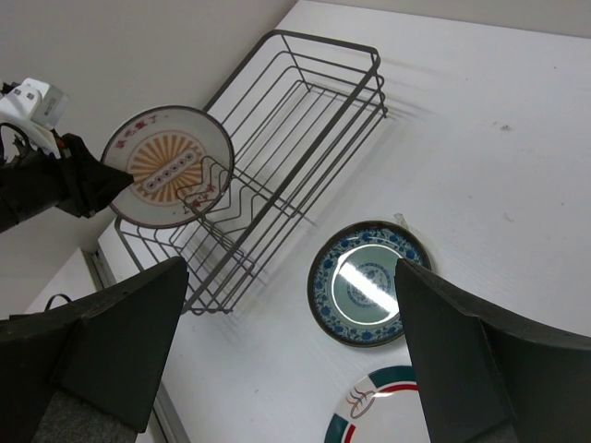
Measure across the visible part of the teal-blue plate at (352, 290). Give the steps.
Real size: about 15.0 cm
Opposite edges: (339, 340), (389, 223)
Apparent size = sqrt((389 - 339)^2 + (340 - 223)^2) = 127 px
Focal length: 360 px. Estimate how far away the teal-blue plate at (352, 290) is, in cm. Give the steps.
Depth = focal length * real size / apparent size = 360 * 15.0 / 127 = 42.5 cm
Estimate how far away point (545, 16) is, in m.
0.444
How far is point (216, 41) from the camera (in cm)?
76.8
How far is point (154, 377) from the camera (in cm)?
11.7
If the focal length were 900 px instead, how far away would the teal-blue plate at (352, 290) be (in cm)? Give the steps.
Depth = focal length * real size / apparent size = 900 * 15.0 / 127 = 106.3 cm
